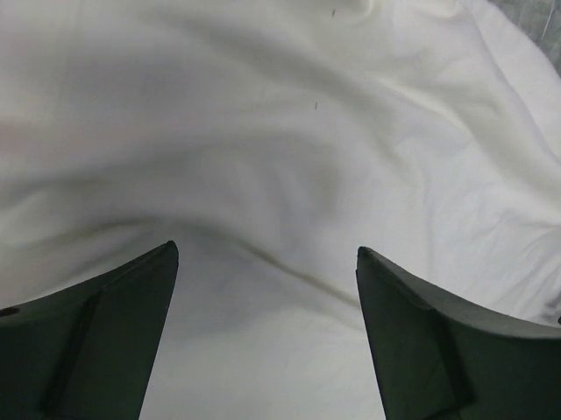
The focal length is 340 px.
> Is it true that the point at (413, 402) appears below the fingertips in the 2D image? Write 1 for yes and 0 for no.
1
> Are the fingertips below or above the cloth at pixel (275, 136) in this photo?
below
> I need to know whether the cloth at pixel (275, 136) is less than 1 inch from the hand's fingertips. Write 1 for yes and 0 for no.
0
